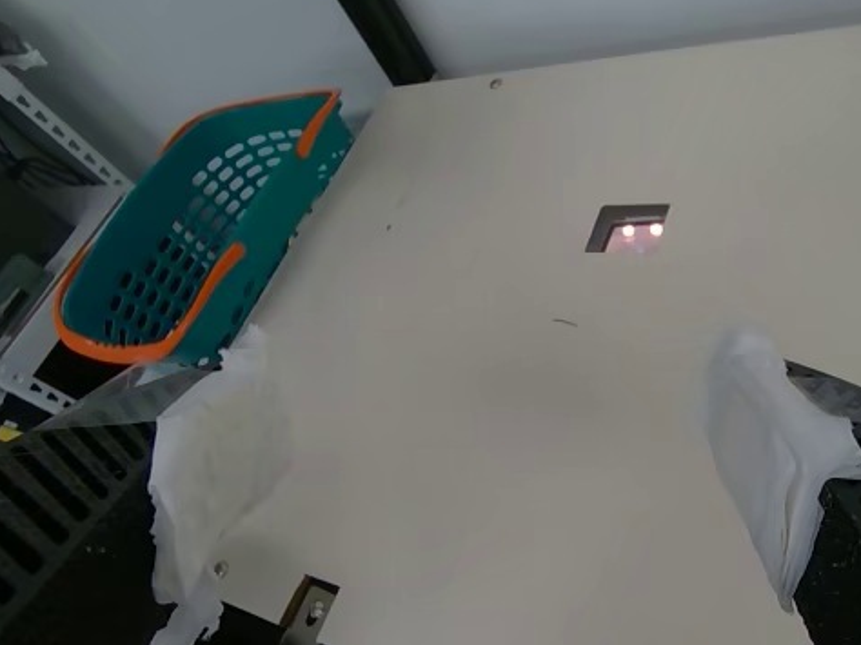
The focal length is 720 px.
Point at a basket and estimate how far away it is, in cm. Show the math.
Position in the image: (164, 287)
Opposite edges: (105, 360), (319, 91)
Apparent size = sqrt((319 - 105)**2 + (360 - 91)**2) = 344 px
Real size ~ 39.5 cm
Distance from the camera = focal length * real size / apparent size = 720 * 39.5 / 344 = 82.7 cm
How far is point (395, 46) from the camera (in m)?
0.819
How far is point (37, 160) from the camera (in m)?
1.271
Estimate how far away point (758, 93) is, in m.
0.604
